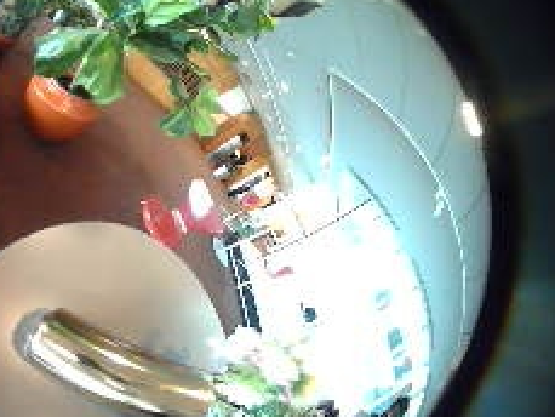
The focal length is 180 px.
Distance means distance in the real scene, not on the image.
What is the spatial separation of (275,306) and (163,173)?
2.90 metres

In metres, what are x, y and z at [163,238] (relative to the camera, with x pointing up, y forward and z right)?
(-0.207, 1.046, -0.736)

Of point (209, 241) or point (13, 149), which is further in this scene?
point (209, 241)

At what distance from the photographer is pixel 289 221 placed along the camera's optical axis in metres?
5.51

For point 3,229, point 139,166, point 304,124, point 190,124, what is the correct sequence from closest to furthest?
point 3,229, point 190,124, point 139,166, point 304,124

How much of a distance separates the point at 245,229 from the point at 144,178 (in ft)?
8.27

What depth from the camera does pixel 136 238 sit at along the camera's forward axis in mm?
400

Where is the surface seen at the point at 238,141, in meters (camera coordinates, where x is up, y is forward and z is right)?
(2.484, 6.722, -1.260)

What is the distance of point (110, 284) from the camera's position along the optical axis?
25.3 cm

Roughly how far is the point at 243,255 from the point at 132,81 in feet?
18.22

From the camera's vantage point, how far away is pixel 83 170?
88.6 cm

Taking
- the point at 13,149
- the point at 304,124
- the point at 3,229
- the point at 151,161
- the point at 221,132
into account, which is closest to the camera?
the point at 3,229

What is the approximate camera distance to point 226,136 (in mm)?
6715

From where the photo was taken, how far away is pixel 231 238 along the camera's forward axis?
3.85 m

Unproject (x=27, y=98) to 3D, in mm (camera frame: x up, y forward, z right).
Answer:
(840, 267, -1343)

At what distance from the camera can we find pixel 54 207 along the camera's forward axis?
1.713ft

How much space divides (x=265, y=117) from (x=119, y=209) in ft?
18.35

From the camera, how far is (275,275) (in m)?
2.92

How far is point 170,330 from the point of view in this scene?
37.9 centimetres

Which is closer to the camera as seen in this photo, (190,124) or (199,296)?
(199,296)

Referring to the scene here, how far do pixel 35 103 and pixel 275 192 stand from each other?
6.49 m

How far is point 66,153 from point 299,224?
5.42 m

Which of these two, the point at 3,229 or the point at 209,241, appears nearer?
the point at 3,229
